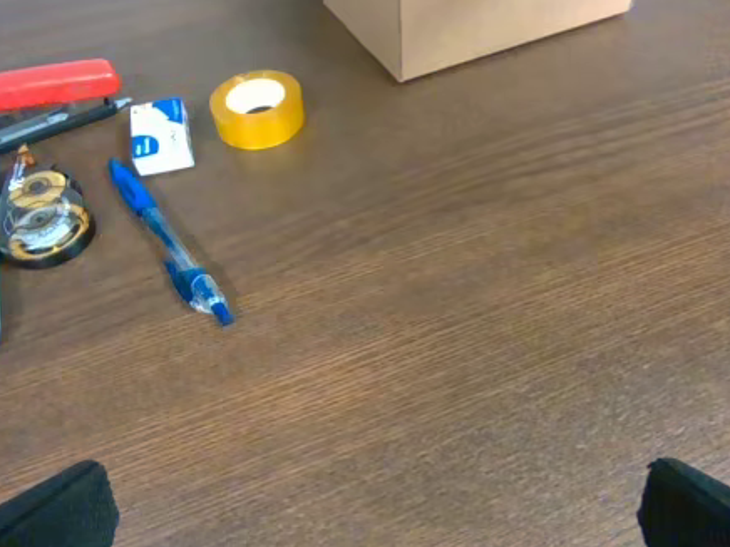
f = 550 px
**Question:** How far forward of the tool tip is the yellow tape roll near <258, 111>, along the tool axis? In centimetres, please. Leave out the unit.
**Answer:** 26.6

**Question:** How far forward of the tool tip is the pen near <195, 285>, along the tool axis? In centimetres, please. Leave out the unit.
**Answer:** 15.9

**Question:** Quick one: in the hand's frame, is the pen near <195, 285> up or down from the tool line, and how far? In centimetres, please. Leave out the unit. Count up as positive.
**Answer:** -3.5

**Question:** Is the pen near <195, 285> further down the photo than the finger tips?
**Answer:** no

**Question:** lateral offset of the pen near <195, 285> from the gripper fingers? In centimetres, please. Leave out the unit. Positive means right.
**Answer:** -8.8

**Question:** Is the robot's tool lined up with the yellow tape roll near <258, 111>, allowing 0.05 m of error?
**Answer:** no

